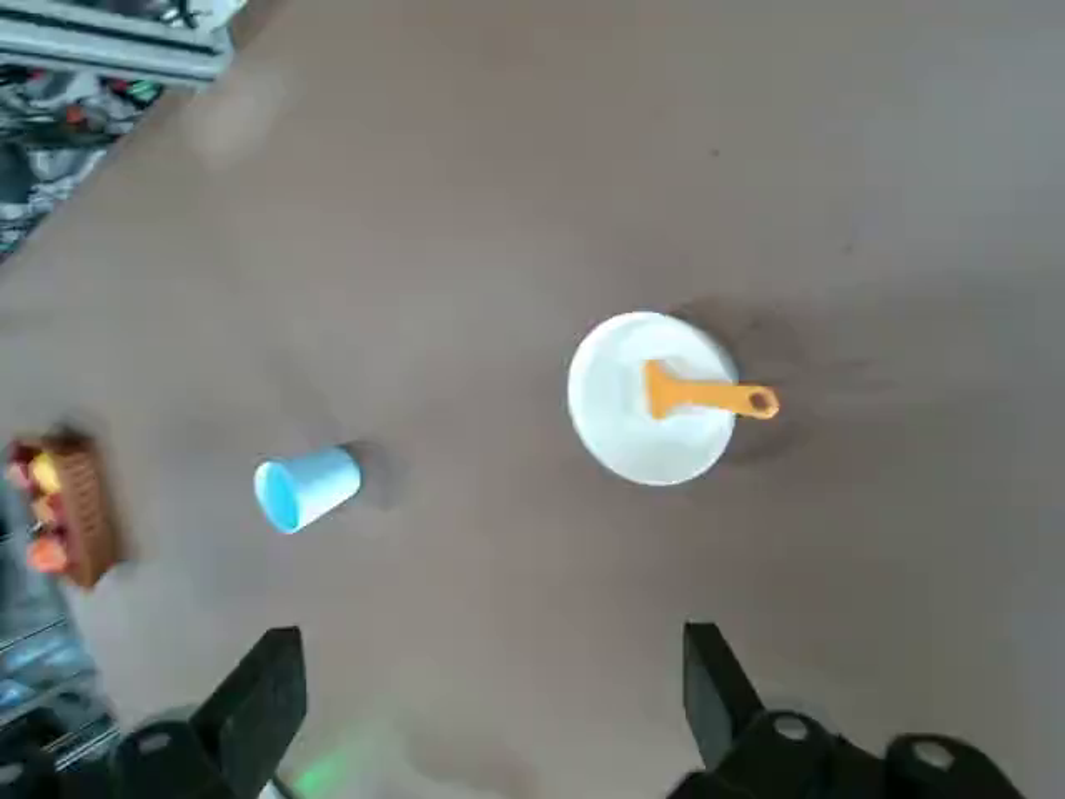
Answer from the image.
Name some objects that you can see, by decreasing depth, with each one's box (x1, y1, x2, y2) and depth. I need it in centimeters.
toy fruit: [27, 534, 70, 574], 113.1 cm
brown wicker basket: [15, 429, 121, 589], 112.0 cm
toy fruit: [5, 461, 33, 491], 111.5 cm
toy fruit: [32, 494, 63, 526], 111.5 cm
toy fruit: [30, 451, 62, 494], 107.9 cm
light blue cup: [255, 446, 361, 534], 63.0 cm
white bowl: [567, 311, 737, 486], 47.6 cm
orange brush: [644, 361, 780, 419], 43.9 cm

